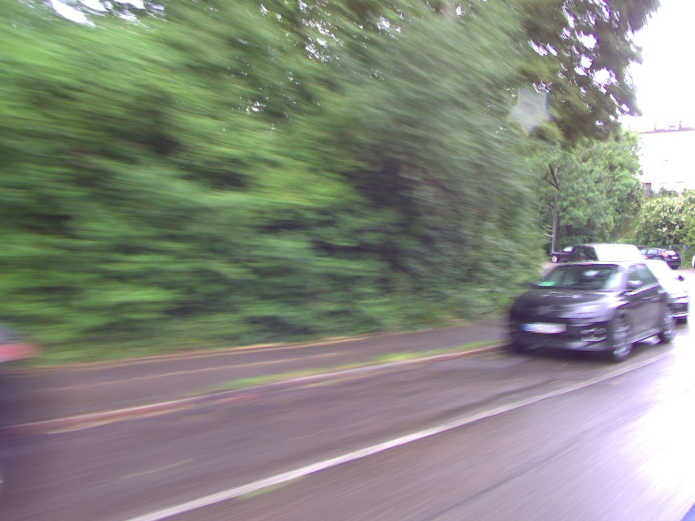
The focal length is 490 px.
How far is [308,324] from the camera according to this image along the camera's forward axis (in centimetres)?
825

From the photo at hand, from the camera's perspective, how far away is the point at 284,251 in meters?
7.45

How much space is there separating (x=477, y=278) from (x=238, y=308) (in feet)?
21.6

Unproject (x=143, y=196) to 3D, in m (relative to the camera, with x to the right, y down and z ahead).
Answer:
(-2.72, -0.82, 6.44)

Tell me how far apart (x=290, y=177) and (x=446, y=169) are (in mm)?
2540

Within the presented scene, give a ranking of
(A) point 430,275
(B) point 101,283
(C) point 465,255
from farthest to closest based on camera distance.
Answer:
(C) point 465,255 > (A) point 430,275 > (B) point 101,283

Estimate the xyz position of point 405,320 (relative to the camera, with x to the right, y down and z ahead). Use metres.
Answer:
(1.11, 1.12, 9.60)

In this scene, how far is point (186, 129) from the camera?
22.7 feet

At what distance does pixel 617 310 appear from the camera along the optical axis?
741 centimetres

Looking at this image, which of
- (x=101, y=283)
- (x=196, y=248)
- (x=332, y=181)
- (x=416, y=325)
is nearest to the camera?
(x=101, y=283)

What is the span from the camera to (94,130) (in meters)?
6.00

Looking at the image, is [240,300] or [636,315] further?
[636,315]

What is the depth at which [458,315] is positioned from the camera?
433 inches

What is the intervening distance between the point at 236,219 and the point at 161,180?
1170 mm

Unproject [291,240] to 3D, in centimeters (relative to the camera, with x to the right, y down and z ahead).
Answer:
(-83, -29, 727)

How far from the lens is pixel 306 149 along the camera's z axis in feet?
32.4

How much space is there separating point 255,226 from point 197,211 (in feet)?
3.00

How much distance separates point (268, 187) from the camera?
24.8 feet

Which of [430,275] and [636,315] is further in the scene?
[430,275]

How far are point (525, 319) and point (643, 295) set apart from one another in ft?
6.78

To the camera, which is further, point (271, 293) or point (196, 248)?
point (271, 293)

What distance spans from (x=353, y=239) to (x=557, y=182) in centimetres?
4159

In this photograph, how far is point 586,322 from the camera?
24.4 ft
